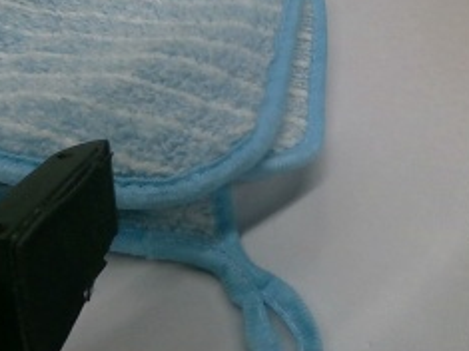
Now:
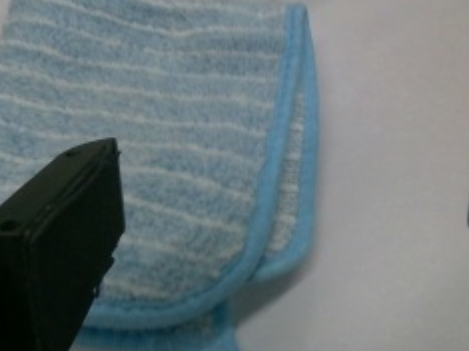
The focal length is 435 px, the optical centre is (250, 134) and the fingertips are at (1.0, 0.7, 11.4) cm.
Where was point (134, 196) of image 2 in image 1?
[133, 74]
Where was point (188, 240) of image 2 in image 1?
[193, 117]
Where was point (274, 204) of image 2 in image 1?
[283, 102]
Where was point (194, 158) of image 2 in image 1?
[197, 47]
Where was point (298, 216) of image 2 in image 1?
[308, 120]
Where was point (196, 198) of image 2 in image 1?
[201, 82]
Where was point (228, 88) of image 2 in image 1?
out of view
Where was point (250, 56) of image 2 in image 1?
out of view
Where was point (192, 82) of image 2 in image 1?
out of view
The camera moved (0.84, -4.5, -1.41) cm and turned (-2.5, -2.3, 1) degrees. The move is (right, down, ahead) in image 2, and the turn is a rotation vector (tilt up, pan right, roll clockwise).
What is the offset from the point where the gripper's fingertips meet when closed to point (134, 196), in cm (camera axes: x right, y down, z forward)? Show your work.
Same point in image 1: (133, 74)
Lens distortion: small
Corrected for the turn = (133, 74) rotated by (2.5, 2.3, -1) degrees = (150, 57)
Shift in y = 57 - 196 = -139 px
Pixels from centre = 57 - 134 = -77 px
Depth = (focal length * move down - pixels from centre * move ahead) / shift = (435 * (-4.5) - (-77) * (-1.41)) / (-139) = (-1957.5 - 108.57) / (-139) = -2066.07 / (-139) = 14.9 cm
Right of the camera = (x - centre x) * depth / focal length = (134 - 250) * 14.9 / 435 = -4.0 cm
Down from the camera = (y - centre y) * depth / focal length = (196 - 134) * 14.9 / 435 = 2.1 cm
From the fingertips = (right, down, depth) - fingertips = (-4.0, 2.1, 14.9) - (1.0, 0.7, 11.4) = (-5.0, 1.4, 3.5) cm
Is that point where the fingertips would close? no
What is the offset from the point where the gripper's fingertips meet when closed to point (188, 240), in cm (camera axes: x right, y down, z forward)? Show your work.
Same point in image 1: (193, 117)
Lens distortion: small
Corrected for the turn = (193, 117) rotated by (2.5, 2.3, -1) degrees = (210, 99)
Shift in y = 99 - 240 = -141 px
Pixels from centre = 99 - 134 = -35 px
Depth = (focal length * move down - pixels from centre * move ahead) / shift = (435 * (-4.5) - (-35) * (-1.41)) / (-141) = (-1957.5 - 49.35) / (-141) = -2006.85 / (-141) = 14.2 cm
Right of the camera = (x - centre x) * depth / focal length = (188 - 250) * 14.2 / 435 = -2.0 cm
Down from the camera = (y - centre y) * depth / focal length = (240 - 134) * 14.2 / 435 = 3.5 cm
From the fingertips = (right, down, depth) - fingertips = (-2.0, 3.5, 14.2) - (1.0, 0.7, 11.4) = (-3.0, 2.8, 2.8) cm
Is that point where the fingertips would close? no
